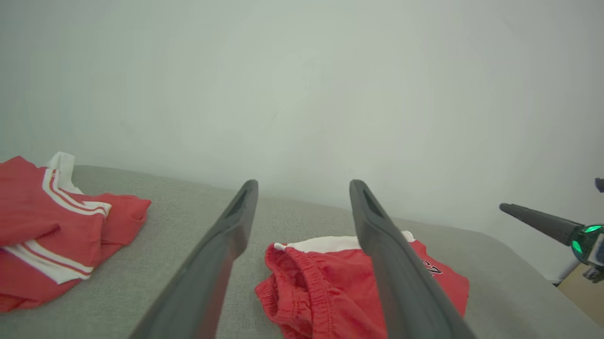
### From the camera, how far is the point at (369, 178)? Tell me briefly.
The camera is 62.4 cm from the point at (369, 178).

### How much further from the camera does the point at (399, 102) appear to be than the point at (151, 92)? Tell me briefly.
The gap is 8.2 cm.

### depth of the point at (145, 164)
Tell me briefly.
Depth: 52.6 cm.

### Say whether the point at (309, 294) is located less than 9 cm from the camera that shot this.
No.

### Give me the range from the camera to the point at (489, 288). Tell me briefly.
Estimated at 36.0 cm.

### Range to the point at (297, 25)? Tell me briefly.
Its depth is about 46.5 cm.

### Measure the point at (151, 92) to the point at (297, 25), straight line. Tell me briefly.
It comes to 33.4 cm.

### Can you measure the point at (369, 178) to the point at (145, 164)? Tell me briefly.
Looks like 55.7 cm.

